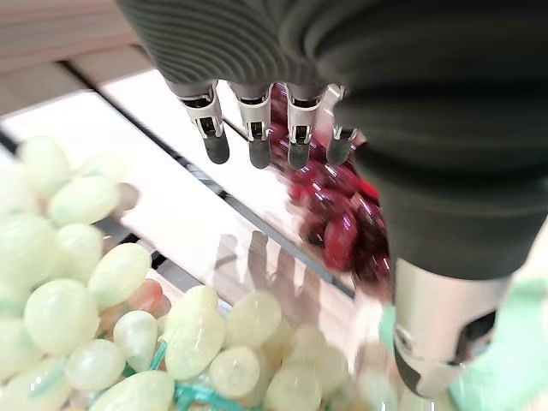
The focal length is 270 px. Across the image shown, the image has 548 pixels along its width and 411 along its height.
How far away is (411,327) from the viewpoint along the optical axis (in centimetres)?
7.5

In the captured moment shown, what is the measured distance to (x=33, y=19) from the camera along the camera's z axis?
0.504ft

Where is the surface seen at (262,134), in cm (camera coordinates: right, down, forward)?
(-1.0, -5.0, 15.6)

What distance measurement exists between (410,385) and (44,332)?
0.407 feet

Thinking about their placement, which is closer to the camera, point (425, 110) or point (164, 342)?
point (425, 110)

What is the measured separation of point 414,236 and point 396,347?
45 millimetres

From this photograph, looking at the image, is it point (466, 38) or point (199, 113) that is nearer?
point (466, 38)

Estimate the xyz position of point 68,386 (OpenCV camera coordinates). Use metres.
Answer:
(-0.073, 0.057, 0.091)

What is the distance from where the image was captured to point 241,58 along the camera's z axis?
0.225 feet

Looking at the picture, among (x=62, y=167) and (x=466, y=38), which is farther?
(x=62, y=167)

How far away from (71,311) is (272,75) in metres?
0.103

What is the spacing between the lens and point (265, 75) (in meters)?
0.076

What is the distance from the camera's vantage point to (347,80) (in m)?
0.054

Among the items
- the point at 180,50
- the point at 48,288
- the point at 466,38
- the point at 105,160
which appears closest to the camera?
the point at 466,38

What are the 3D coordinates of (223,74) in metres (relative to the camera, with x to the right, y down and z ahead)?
(-0.016, -0.043, 0.079)

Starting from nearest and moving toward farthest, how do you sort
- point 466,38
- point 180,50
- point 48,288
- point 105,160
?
point 466,38, point 180,50, point 48,288, point 105,160

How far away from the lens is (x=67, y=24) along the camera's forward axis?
0.547 ft

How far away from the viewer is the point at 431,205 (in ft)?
0.177

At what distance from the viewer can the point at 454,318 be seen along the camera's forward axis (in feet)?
0.218

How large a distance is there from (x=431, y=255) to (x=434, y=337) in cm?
2.8

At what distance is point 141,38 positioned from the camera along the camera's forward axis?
6.8 centimetres

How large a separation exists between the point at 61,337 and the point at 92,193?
62 mm
